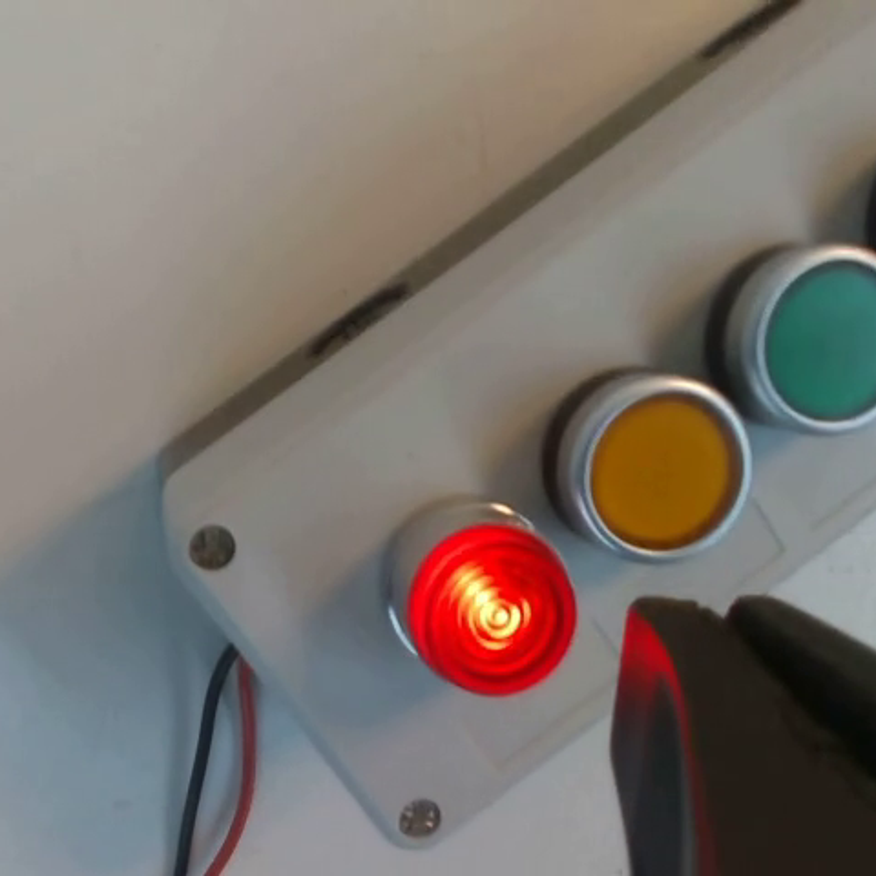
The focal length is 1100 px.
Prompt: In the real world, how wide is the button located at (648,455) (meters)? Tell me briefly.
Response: The button located at (648,455) measures 0.029 meters across.

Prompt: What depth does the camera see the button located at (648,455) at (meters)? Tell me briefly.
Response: In camera coordinates, the button located at (648,455) has a depth of 0.164 meters.

